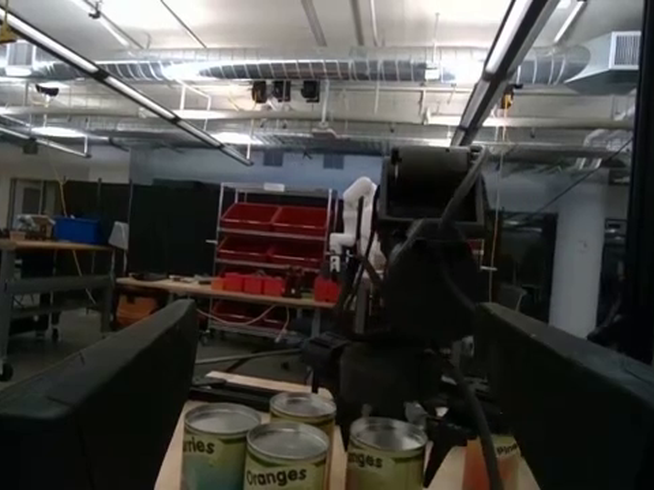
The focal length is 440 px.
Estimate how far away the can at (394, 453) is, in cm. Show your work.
True size ≈ 5.4 cm
Edges: (348, 453), (423, 453)
Apparent size = 423 - 348 = 75 px
Distance from the camera = focal length · true size / apparent size = 440 · 5.4 / 75 = 31.7 cm
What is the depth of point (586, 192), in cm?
494.8
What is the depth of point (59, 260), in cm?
373.4
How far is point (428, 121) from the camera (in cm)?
478.7
